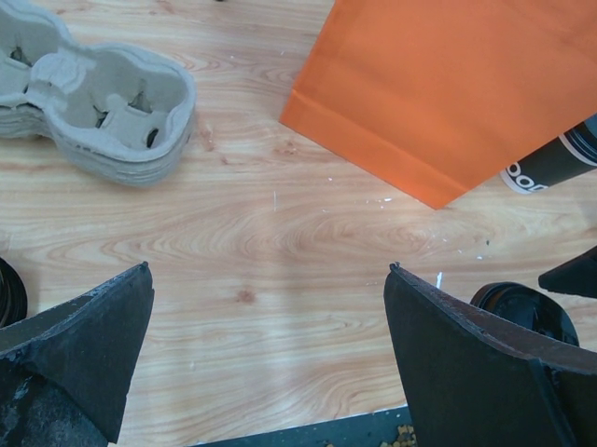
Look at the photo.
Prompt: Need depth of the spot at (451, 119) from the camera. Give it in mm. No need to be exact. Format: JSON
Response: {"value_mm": 366}

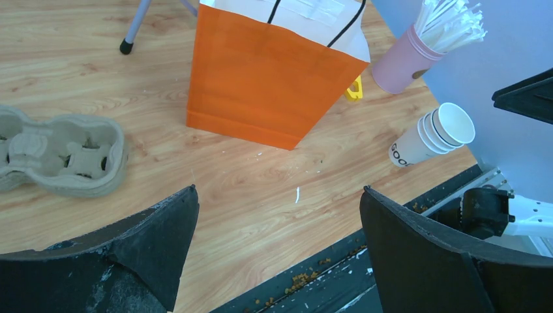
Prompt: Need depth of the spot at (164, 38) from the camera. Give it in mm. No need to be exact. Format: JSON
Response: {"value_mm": 577}

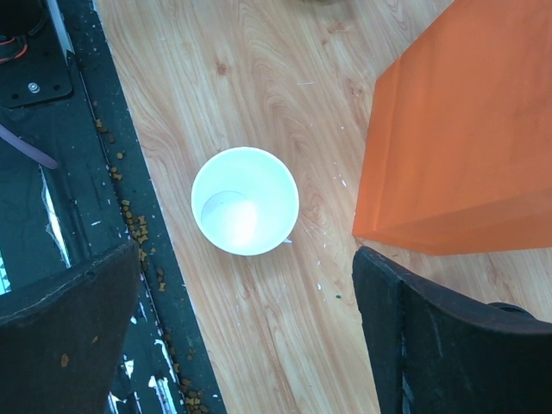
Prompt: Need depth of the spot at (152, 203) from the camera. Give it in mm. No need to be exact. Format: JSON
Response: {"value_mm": 401}

